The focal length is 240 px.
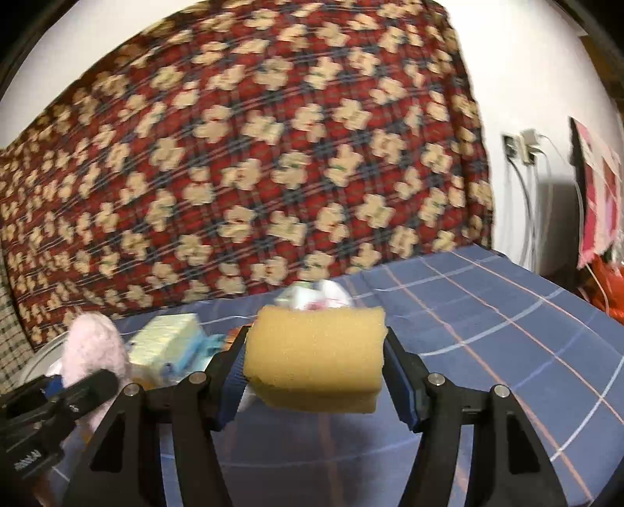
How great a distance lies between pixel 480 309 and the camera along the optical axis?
28.8cm

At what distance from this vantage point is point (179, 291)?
477mm

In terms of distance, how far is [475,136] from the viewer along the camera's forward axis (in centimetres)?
41.0

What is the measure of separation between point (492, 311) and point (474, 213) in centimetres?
32.2

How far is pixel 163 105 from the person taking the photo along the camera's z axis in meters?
0.34

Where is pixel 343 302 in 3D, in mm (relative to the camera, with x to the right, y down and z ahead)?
(34, 40, 280)

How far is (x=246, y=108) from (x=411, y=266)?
46.4cm

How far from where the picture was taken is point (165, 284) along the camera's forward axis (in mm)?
465

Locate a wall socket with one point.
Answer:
(523, 148)

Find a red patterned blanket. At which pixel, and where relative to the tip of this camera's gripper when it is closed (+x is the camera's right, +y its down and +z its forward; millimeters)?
(254, 155), offset (-116, -250, 279)

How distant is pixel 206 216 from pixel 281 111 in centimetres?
25.3

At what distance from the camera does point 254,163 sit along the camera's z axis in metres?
0.41

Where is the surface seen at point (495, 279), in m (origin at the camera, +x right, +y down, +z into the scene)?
(0.328, 0.020, 0.345)

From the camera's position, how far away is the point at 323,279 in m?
0.52

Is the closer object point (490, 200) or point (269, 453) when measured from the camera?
point (269, 453)

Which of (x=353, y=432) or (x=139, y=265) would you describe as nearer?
(x=353, y=432)

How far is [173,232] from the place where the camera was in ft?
1.40

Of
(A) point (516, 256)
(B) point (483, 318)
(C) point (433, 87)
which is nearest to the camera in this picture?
(B) point (483, 318)

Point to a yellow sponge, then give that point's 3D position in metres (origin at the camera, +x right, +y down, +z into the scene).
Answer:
(316, 358), at (0.000, 0.036, 0.091)

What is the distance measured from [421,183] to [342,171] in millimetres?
182
